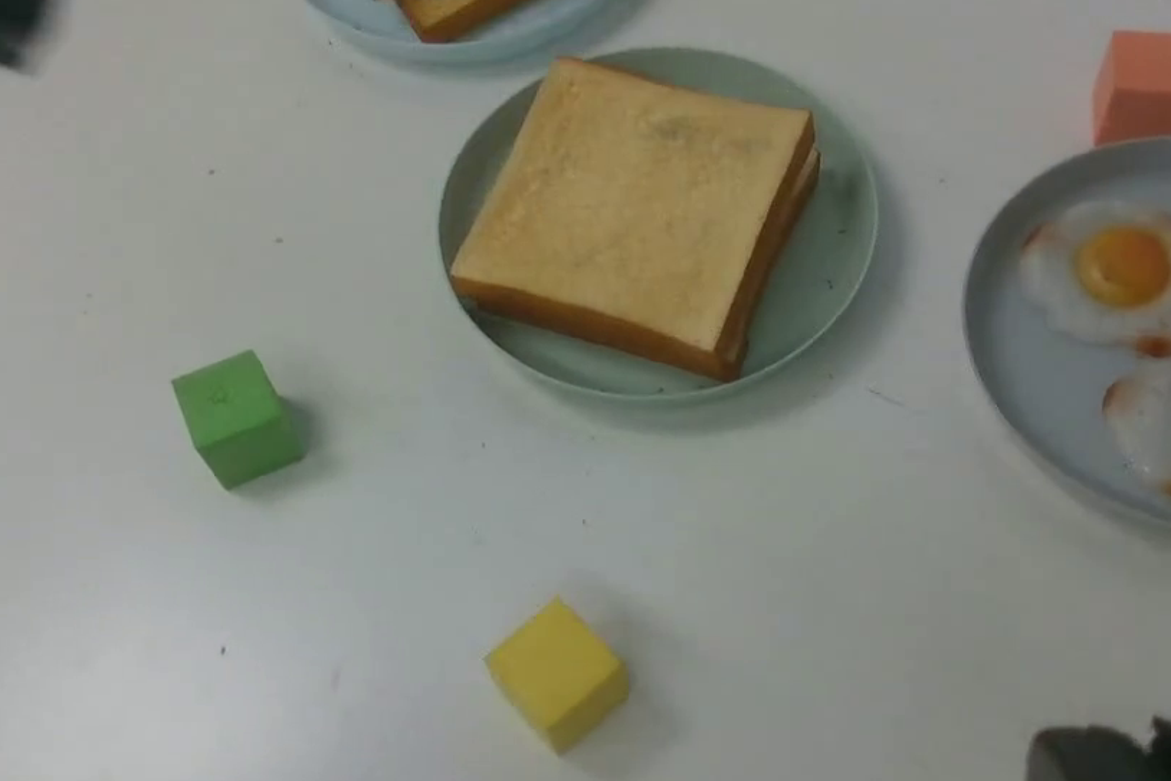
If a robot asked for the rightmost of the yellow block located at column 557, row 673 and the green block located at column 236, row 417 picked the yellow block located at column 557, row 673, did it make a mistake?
no
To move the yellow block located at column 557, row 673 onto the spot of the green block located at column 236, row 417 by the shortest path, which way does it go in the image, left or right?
left
